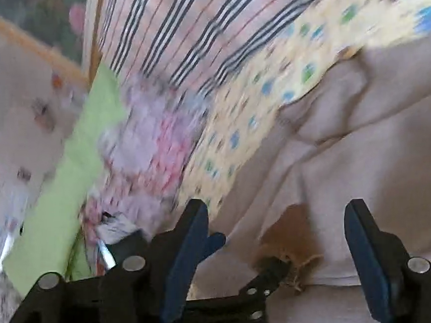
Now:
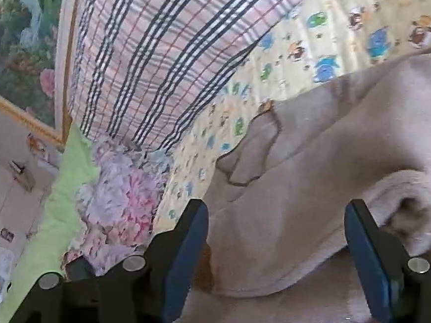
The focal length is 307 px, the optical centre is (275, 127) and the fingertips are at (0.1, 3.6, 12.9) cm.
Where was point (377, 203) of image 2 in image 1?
out of view
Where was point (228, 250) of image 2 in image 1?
[291, 221]
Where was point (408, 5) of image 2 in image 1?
out of view
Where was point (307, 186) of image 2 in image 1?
[414, 155]
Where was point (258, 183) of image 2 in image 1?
[338, 143]
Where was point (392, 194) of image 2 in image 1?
out of view
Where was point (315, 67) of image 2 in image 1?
[417, 15]
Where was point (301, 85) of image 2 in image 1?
[397, 34]
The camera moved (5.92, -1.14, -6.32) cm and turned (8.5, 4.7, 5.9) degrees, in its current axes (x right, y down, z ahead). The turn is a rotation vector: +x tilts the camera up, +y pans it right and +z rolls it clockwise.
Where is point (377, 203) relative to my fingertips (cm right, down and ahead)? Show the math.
Match in image 1: out of view, so can't triangulate
Depth by eye ≈ 16.3 cm
Right of the camera ≈ 5.8 cm
Down from the camera ≈ 4.3 cm
From the fingertips = (right, down, depth) - fingertips = (5.8, 4.3, 16.3) - (0.1, 3.6, 12.9) = (5.7, 0.7, 3.4) cm
Would closing now pinch that exact spot? no
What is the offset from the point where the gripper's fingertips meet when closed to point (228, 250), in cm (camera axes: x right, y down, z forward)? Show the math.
Match in image 1: (291, 221)
Lens distortion: too large to triangulate
Depth by eye ≈ 31.7 cm
Right of the camera ≈ -5.2 cm
Down from the camera ≈ 13.6 cm
From the fingertips = (right, down, depth) - fingertips = (-5.2, 13.6, 31.7) - (0.1, 3.6, 12.9) = (-5.3, 10.0, 18.8) cm
Would closing now pinch that exact spot? no
